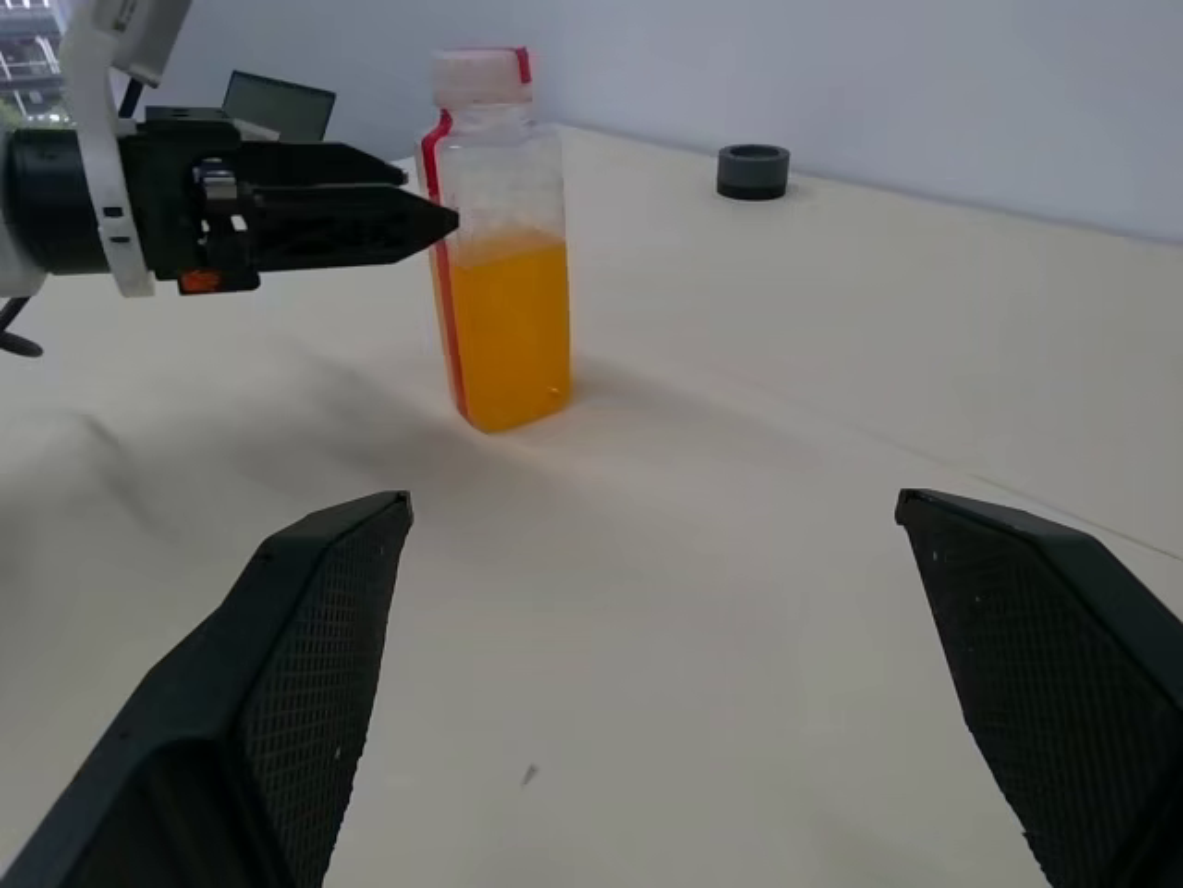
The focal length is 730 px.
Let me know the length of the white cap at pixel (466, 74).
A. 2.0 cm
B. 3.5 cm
B
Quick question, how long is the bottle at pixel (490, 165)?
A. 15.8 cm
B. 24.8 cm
A
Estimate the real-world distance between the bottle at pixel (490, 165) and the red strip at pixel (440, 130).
2.2 cm
